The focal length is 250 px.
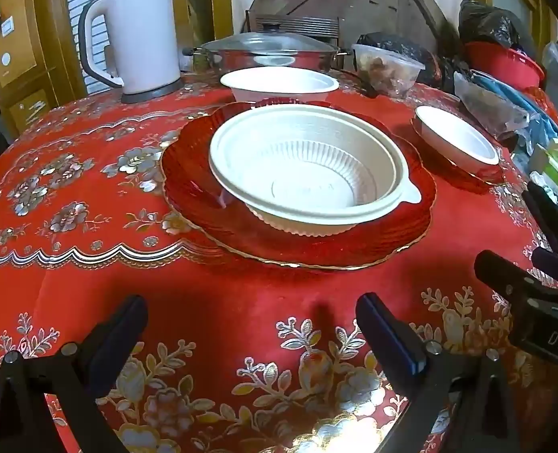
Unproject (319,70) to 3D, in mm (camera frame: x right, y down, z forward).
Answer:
(76, -265, 358)

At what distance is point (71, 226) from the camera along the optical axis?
160 mm

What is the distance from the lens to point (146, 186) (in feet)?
0.65

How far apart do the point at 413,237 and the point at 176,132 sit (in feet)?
0.89

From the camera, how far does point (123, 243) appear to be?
15.5cm

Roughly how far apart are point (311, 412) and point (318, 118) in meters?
0.22

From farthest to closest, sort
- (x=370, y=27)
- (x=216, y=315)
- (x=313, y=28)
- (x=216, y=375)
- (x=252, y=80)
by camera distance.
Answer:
(x=370, y=27)
(x=313, y=28)
(x=252, y=80)
(x=216, y=315)
(x=216, y=375)

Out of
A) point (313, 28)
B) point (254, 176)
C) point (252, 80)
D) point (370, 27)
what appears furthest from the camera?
point (370, 27)

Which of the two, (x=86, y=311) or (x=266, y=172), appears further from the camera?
(x=266, y=172)

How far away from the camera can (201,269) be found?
14.8 centimetres

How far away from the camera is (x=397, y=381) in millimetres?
68

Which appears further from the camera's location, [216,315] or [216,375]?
[216,315]

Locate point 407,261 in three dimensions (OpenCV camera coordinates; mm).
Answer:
(93, 25, 159)

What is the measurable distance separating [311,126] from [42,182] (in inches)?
12.97

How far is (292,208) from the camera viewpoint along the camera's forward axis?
0.12 m

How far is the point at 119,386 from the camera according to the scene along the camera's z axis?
3.60 inches

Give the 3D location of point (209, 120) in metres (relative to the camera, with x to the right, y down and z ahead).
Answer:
(-0.059, -0.093, 0.195)

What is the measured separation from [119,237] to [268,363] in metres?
0.14

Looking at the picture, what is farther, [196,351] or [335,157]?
[335,157]

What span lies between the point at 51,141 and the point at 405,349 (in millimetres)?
527

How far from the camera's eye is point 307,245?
16.1cm

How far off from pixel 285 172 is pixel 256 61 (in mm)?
232

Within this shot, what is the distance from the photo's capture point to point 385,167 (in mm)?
171
